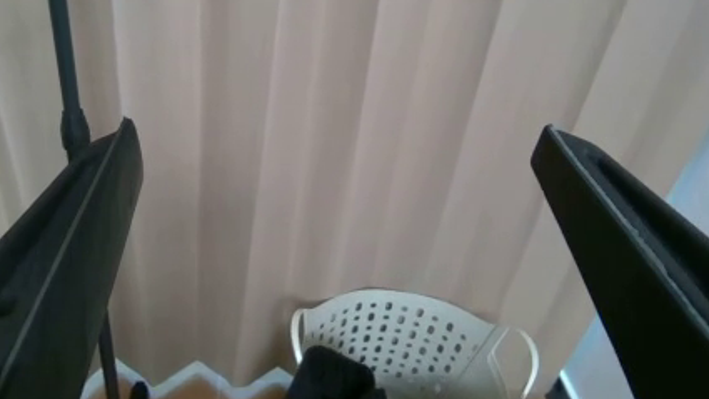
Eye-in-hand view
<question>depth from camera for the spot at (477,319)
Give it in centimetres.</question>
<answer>around 120.1 centimetres</answer>
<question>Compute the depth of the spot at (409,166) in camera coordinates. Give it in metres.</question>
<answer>around 1.006 metres</answer>
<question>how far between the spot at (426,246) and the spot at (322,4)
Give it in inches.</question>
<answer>around 21.9 inches</answer>
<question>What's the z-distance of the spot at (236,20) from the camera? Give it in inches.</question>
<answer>around 31.6 inches</answer>
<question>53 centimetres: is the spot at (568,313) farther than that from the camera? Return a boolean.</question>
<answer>true</answer>
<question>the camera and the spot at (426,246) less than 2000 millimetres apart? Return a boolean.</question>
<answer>true</answer>
